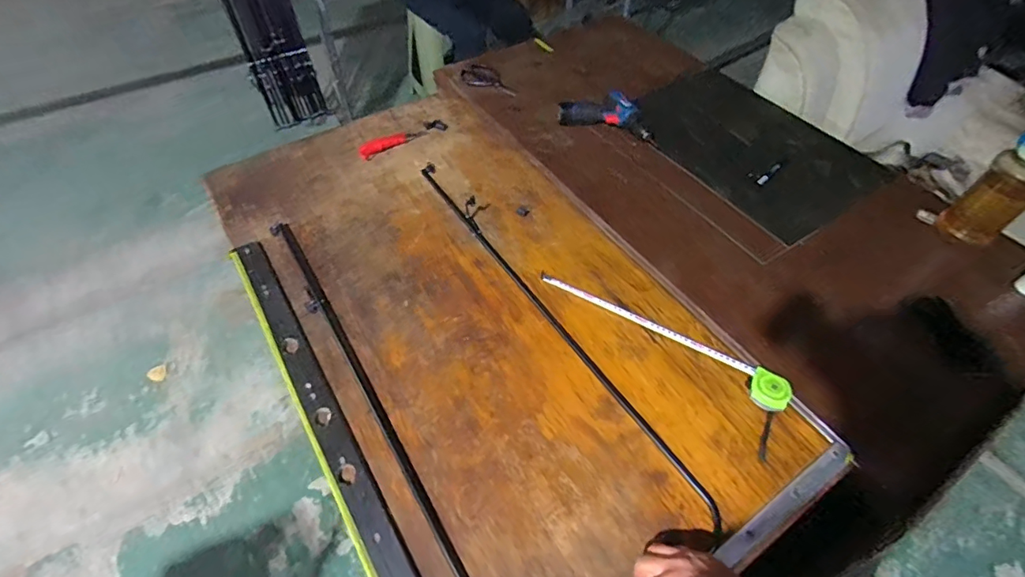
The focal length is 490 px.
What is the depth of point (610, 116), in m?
1.14
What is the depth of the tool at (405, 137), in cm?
113.9
